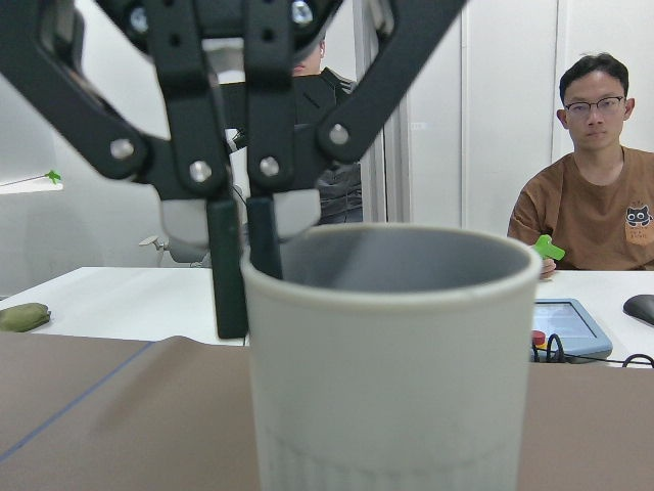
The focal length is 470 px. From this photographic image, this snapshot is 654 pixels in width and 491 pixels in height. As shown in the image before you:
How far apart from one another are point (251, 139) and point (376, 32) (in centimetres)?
4.3

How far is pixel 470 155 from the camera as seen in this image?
7.823 feet

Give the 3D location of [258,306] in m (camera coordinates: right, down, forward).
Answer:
(-0.016, 0.015, 0.111)

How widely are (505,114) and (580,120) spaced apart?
999 mm

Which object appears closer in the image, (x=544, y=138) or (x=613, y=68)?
(x=613, y=68)

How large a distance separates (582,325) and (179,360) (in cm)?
71.1

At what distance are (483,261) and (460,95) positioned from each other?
2365 millimetres

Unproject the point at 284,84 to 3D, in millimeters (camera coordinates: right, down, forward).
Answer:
(-10, -38, 114)

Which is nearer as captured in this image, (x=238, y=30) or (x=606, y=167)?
(x=238, y=30)

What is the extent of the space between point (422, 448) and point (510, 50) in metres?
2.462

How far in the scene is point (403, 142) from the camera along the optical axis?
567 millimetres

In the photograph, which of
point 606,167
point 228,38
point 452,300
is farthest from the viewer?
point 606,167

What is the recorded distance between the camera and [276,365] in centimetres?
11.1

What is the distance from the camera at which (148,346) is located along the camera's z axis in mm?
752

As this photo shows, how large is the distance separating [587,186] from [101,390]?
4.515 ft

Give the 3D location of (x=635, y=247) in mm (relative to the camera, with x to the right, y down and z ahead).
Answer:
(870, 9, 1338)

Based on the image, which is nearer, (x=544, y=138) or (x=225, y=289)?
(x=225, y=289)

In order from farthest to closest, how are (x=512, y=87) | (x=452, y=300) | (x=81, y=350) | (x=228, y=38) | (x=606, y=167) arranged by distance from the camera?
1. (x=512, y=87)
2. (x=606, y=167)
3. (x=81, y=350)
4. (x=228, y=38)
5. (x=452, y=300)

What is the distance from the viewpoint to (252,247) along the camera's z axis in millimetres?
119

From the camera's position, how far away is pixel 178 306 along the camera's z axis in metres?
1.213

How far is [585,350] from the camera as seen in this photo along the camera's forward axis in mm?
787

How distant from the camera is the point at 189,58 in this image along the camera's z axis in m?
0.108

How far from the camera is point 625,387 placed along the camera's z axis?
1.818ft
